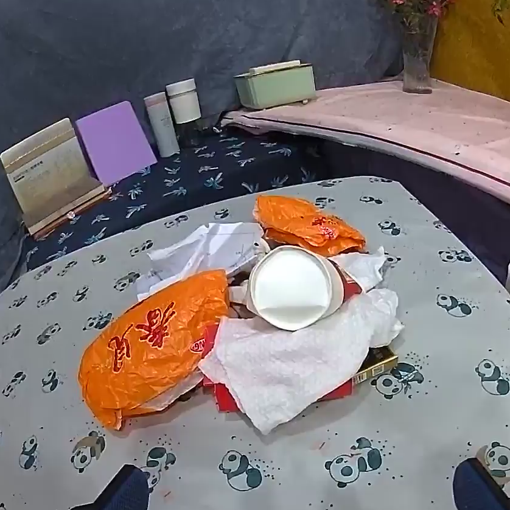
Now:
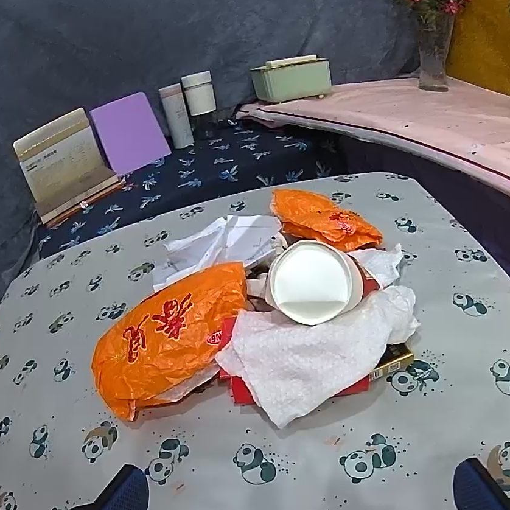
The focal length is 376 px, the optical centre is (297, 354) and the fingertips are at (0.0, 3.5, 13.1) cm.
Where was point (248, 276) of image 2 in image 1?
[230, 283]
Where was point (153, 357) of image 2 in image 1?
[138, 366]
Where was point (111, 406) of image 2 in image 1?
[98, 415]
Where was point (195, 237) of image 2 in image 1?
[178, 245]
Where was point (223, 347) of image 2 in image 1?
[206, 355]
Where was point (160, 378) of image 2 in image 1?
[145, 387]
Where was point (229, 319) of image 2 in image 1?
[212, 326]
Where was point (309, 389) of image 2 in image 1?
[292, 394]
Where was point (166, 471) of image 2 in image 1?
[153, 479]
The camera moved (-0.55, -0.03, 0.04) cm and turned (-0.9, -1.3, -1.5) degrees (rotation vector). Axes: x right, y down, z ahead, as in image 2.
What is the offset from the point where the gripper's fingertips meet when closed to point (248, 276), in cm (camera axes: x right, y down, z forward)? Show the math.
In image 1: (230, 283)
Lens distortion: small
Without the rotation = (230, 283) rotated by (0.9, 1.3, 1.5) degrees = (241, 276)
Disparity in x = 241 - 248 = -7 px, too small to triangulate
Depth by eye ≈ 31.2 cm
Right of the camera ≈ -4.2 cm
Down from the camera ≈ -6.6 cm
Offset = (right, down, depth) - fingertips = (-4.2, -6.6, 31.2) - (0.0, 3.5, 13.1) = (-4.2, -10.1, 18.1) cm
If I closed now, would that point be between the fingertips? no
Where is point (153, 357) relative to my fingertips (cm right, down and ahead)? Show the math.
In image 1: (138, 366)
Lens distortion: too large to triangulate
Depth by eye ≈ 24.9 cm
Right of the camera ≈ -10.1 cm
Down from the camera ≈ 0.2 cm
Offset = (right, down, depth) - fingertips = (-10.1, 0.2, 24.9) - (0.0, 3.5, 13.1) = (-10.1, -3.3, 11.8) cm
If I closed now, would that point be between the fingertips? no
